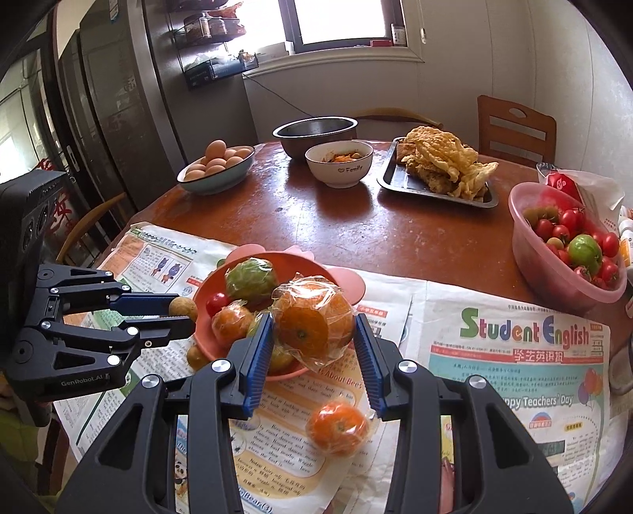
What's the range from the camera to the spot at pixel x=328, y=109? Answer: ~104.5 cm.
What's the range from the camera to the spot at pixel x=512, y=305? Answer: ~17.8 cm.
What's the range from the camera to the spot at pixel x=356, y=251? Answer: ~28.4 cm.
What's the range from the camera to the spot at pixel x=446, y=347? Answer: ~17.9 cm.
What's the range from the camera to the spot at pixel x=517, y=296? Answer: ~19.6 cm.
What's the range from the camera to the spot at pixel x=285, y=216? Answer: ~36.0 cm.
